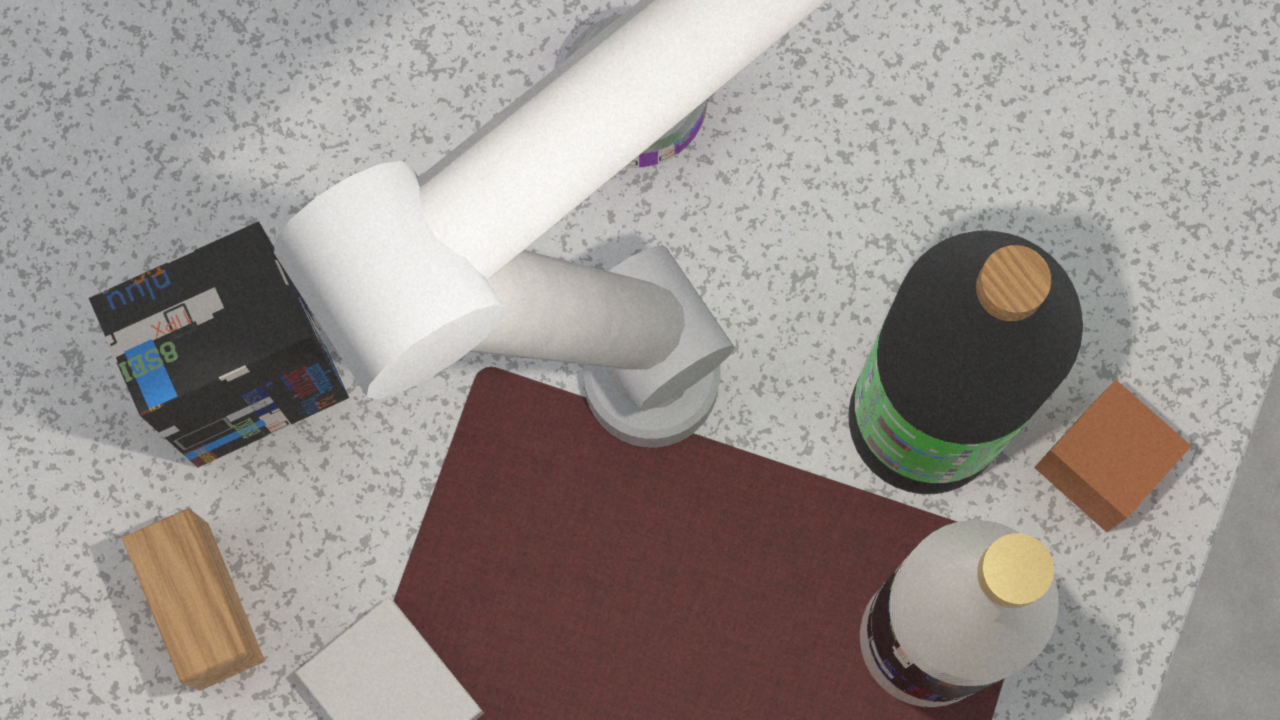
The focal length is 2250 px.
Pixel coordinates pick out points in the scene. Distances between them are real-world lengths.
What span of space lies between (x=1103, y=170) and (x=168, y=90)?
0.547 m

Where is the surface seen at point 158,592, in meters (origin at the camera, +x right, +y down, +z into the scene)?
(-0.255, 0.123, 1.194)

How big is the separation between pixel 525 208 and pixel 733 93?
536 millimetres

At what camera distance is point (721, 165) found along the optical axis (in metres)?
1.307

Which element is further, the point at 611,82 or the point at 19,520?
the point at 19,520

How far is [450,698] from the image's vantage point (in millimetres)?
1217

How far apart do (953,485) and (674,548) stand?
0.159 metres

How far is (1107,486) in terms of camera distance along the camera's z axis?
47.69 inches

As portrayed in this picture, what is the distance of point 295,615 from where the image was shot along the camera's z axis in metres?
1.250

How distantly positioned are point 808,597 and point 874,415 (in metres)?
0.133

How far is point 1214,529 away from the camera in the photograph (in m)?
1.261

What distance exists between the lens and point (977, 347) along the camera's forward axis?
3.301ft

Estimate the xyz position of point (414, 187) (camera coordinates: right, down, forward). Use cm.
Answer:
(-7.9, -6.1, 79.4)

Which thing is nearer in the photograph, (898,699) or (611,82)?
(611,82)

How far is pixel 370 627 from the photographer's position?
1.225 m

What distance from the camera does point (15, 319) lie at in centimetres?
128.6

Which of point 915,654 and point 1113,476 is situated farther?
point 1113,476
